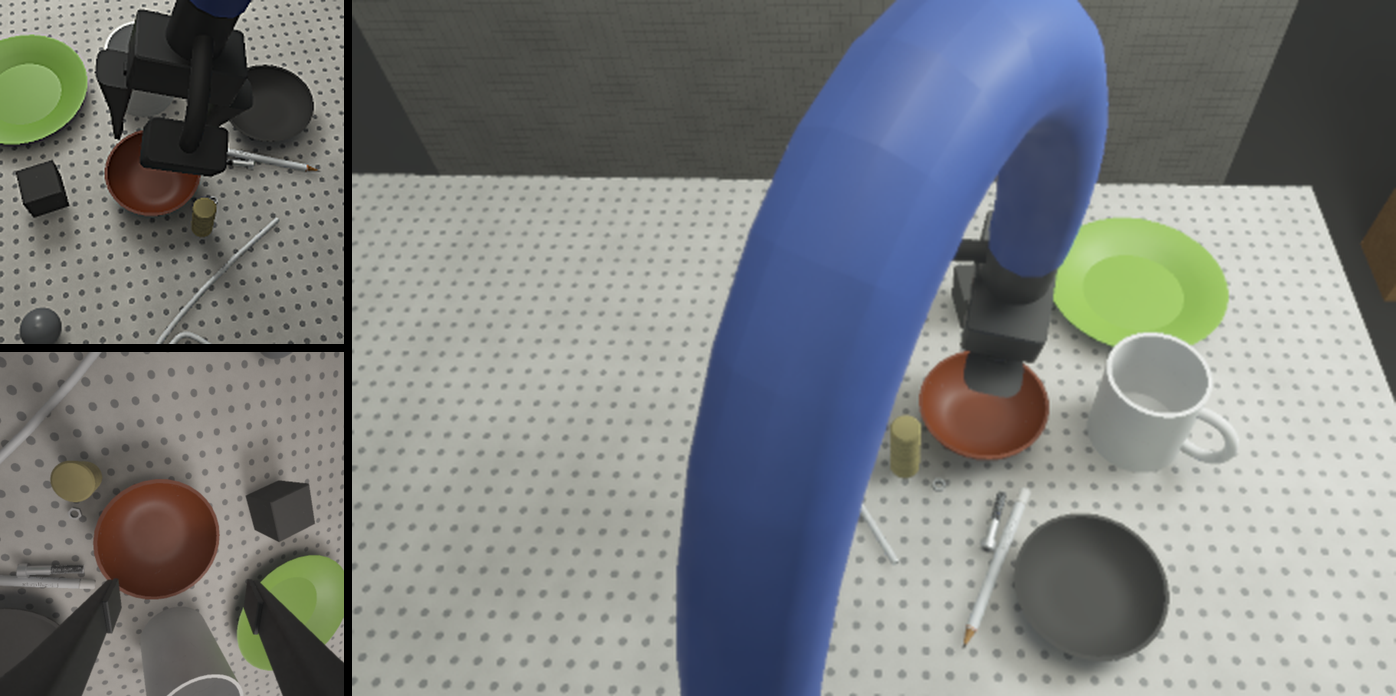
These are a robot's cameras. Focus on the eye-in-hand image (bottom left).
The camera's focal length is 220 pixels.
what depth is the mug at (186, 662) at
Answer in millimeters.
Roughly 173 mm.
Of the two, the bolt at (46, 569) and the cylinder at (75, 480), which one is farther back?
The bolt.
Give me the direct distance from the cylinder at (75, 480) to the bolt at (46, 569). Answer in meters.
Roughly 0.101 m.
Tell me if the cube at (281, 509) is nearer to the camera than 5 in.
Nope.
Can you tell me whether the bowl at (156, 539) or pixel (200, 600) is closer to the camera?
The bowl at (156, 539).
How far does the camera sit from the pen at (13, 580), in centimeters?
Roughly 18.6 cm.
